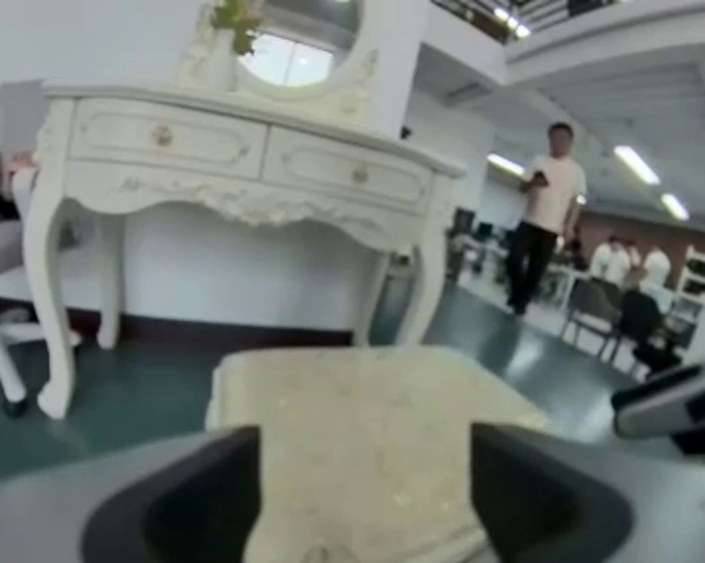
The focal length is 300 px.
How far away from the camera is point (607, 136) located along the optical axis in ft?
10.238

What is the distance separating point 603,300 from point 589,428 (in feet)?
4.867

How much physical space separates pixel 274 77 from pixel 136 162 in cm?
61.3

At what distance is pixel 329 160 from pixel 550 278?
587.9cm

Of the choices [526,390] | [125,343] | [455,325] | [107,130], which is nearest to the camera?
[107,130]

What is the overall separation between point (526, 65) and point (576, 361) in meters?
2.819

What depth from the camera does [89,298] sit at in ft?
2.735

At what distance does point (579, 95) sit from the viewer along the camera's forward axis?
255.6 centimetres

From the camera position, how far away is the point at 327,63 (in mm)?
894

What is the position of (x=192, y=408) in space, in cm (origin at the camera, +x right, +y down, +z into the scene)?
(-43.8, 34.3, 72.0)

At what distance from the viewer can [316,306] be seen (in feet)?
3.725

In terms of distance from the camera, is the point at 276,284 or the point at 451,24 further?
the point at 451,24

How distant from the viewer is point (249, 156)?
1.813 ft

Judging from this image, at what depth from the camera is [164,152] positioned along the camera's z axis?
485 millimetres

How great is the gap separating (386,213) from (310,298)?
566mm

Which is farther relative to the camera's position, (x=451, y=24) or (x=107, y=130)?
(x=451, y=24)

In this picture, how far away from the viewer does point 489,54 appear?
7.998ft

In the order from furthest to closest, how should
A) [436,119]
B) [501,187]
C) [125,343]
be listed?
[501,187] → [436,119] → [125,343]

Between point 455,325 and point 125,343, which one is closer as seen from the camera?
point 125,343

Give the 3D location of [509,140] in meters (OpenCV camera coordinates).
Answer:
(2.673, -2.445, 4.452)

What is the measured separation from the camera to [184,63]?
72.0cm

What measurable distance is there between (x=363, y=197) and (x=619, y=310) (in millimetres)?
2534

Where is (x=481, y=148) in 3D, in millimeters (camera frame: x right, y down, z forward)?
(1984, -2077, 4144)
